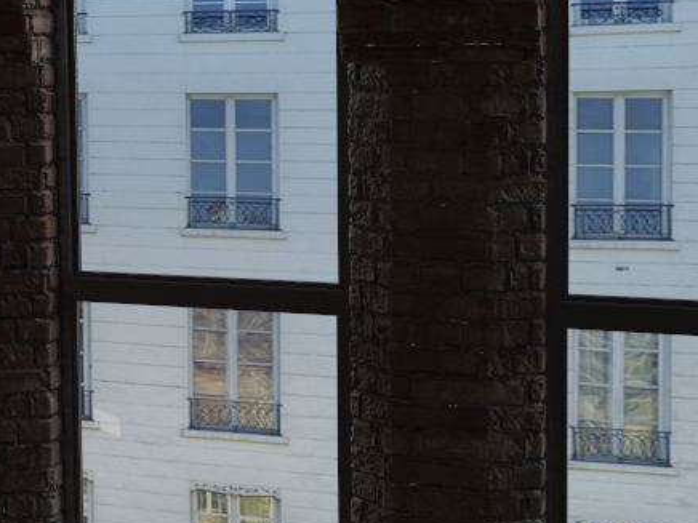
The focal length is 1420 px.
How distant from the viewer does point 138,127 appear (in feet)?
13.9

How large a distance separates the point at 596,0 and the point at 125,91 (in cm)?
140

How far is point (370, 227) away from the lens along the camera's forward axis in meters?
3.95

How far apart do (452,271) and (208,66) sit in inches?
37.5

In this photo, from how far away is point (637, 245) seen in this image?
3.95m

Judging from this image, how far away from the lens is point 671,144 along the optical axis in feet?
12.7

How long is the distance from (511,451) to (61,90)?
1.68 m

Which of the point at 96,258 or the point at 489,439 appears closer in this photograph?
the point at 489,439

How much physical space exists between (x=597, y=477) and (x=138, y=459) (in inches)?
53.5

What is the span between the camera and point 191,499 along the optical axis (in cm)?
436

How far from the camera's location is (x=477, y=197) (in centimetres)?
383

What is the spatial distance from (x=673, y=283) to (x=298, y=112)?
113 centimetres

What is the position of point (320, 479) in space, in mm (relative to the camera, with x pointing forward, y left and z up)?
(4245, 87, -632)

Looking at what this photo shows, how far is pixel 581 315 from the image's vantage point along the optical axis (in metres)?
3.98

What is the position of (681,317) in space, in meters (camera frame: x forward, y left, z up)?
(3.91, -0.87, -0.14)

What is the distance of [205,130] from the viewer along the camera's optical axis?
4.19 metres

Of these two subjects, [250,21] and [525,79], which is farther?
[250,21]

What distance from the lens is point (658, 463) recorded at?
13.1 feet

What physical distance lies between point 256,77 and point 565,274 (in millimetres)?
1035

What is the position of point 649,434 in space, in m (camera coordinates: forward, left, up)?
(4.00, -0.80, -0.46)

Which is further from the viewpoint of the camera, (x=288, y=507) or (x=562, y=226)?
(x=288, y=507)
